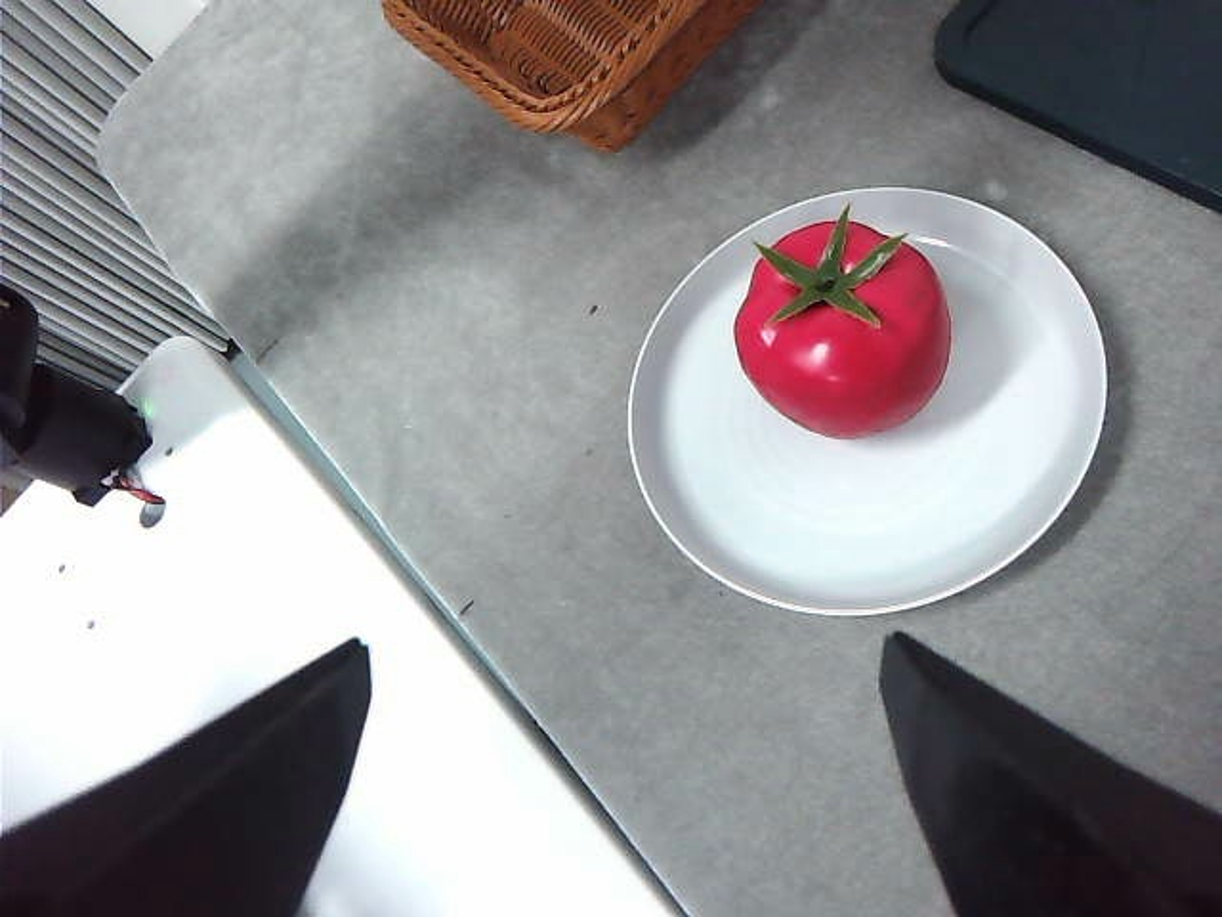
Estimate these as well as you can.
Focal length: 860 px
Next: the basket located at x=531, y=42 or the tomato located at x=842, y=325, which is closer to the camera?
The tomato.
